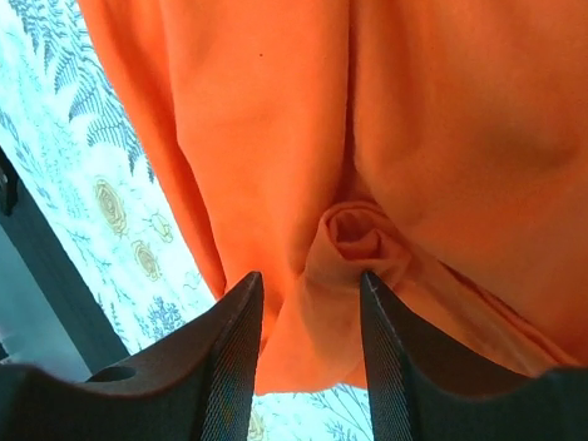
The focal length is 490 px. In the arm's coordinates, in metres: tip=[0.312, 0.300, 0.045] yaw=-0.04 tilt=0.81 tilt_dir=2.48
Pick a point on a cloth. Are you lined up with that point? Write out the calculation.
Cloth: pixel (458, 105)
Going straight down, the gripper lands at: (312, 280)
Gap right in the picture ≈ 0.033 m
Gap up in the picture ≈ 0.054 m
Picture right, in the arm's axes = (cos(yaw), sin(yaw)) = (cos(-0.04), sin(-0.04)) = (0.999, -0.040)
Picture up, in the arm's axes = (-sin(yaw), cos(yaw)) = (0.040, 0.999)
Move = gap right × picture right + gap up × picture up = 0.033 × (0.999, -0.040) + 0.054 × (0.040, 0.999) = (0.035, 0.053) m
Goal = tip + move = (0.312, 0.300) + (0.035, 0.053) = (0.347, 0.353) m
Length of the move = √(0.035² + 0.053²) = 0.064 m
Lined up (within 0.02 m)? 0.064 ≥ 0.02, so no
